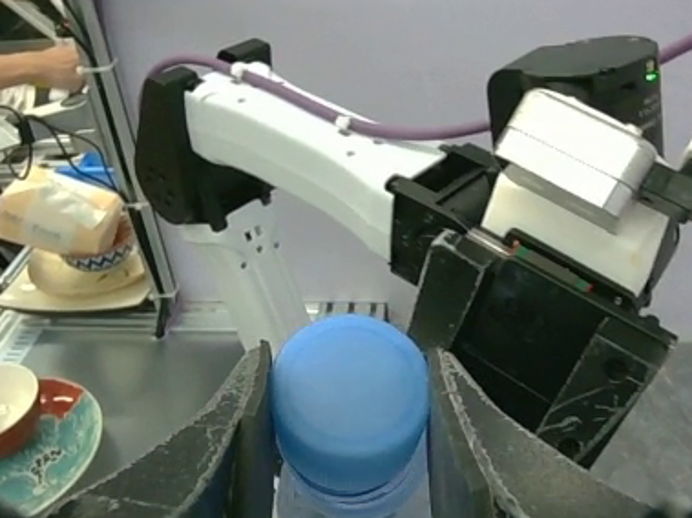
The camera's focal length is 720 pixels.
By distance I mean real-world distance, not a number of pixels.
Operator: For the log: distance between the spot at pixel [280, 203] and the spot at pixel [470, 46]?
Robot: about 29.7 cm
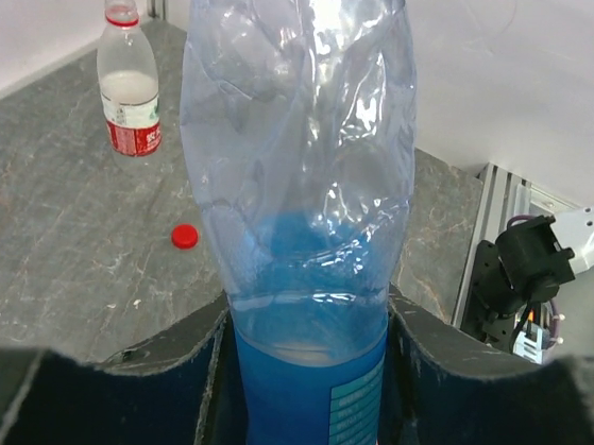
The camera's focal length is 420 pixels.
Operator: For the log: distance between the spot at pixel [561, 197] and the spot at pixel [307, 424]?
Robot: about 85.6 cm
